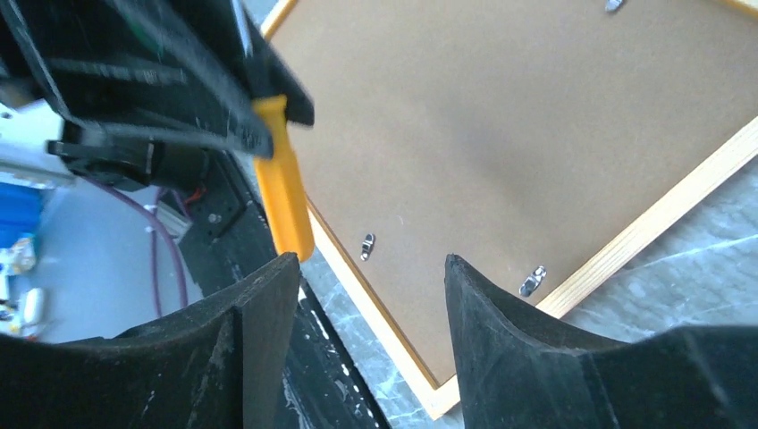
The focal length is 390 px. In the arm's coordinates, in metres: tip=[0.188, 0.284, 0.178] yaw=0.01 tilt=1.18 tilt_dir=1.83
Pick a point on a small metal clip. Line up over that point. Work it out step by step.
Small metal clip: pixel (530, 285)
Going straight down, the gripper lands at: (490, 282)
Offset right in the picture ≈ 0.028 m
Offset up in the picture ≈ -0.003 m
Picture right, in the arm's axes = (cos(yaw), sin(yaw)) = (cos(0.01), sin(0.01)) = (1.000, 0.010)
Picture up, in the arm's axes = (-sin(yaw), cos(yaw)) = (-0.010, 1.000)
Move = offset right × picture right + offset up × picture up = 0.028 × (1.000, 0.010) + (-0.003) × (-0.010, 1.000) = (0.028, -0.003) m
Goal = tip + move = (0.188, 0.284) + (0.028, -0.003) = (0.216, 0.281) m
Length of the move = √(0.028² + (-0.003)²) = 0.028 m
Lined up before moving (within 0.02 m)? 0.028 ≥ 0.02, so no
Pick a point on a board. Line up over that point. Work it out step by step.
Board: pixel (517, 138)
Going straight down, the gripper lands at: (490, 282)
Offset right in the picture ≈ 0.028 m
Offset up in the picture ≈ 0.104 m
Picture right, in the arm's axes = (cos(yaw), sin(yaw)) = (cos(0.01), sin(0.01)) = (1.000, 0.010)
Picture up, in the arm's axes = (-sin(yaw), cos(yaw)) = (-0.010, 1.000)
Move = offset right × picture right + offset up × picture up = 0.028 × (1.000, 0.010) + 0.104 × (-0.010, 1.000) = (0.027, 0.104) m
Goal = tip + move = (0.188, 0.284) + (0.027, 0.104) = (0.215, 0.388) m
Length of the move = √(0.027² + 0.104²) = 0.107 m
Lined up before moving (within 0.02 m)? 0.107 ≥ 0.02, so no
